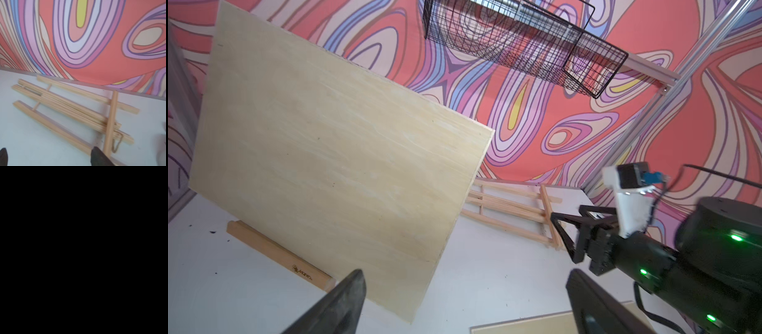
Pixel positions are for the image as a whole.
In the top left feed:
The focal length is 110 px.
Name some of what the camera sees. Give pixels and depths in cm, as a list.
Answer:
- folded easel (69, 108): 35.7 cm

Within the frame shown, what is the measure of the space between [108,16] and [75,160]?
0.368 m

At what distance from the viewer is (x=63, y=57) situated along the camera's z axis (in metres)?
0.424

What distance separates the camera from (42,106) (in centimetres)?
34.3

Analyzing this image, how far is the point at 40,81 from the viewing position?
1.354ft

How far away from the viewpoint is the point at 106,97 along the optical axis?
44.8cm

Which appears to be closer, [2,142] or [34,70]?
[2,142]

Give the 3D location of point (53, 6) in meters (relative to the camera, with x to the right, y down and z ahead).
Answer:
(-0.086, -0.203, 0.322)

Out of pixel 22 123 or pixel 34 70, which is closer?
pixel 22 123

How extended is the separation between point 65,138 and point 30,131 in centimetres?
9.8

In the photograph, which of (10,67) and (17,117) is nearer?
(17,117)

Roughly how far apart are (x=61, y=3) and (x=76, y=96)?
0.273 m

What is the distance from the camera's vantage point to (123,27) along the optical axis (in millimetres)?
378

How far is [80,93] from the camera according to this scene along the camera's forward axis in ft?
1.382

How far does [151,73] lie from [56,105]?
1.162 ft

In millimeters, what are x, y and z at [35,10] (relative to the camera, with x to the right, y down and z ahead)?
(-141, -202, 320)

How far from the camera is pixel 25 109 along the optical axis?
30.0 centimetres

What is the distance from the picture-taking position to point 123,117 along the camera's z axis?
1.350 ft
